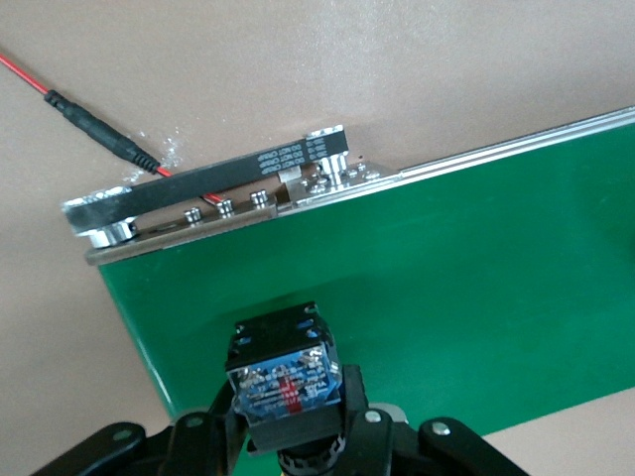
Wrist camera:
What's the straight distance from pixel [578, 292] over to pixel [57, 45]? Measure in cm. Answer in a sentence.
The distance is about 28.3 cm.

Please determine whether pixel [210, 215] is closer to the camera than pixel [61, 371].
Yes.

Where in the image do you see the blue relay, and how far from the camera (in cm)? (Use "N/A" if it's out of view.)
[286, 382], 12.6 cm

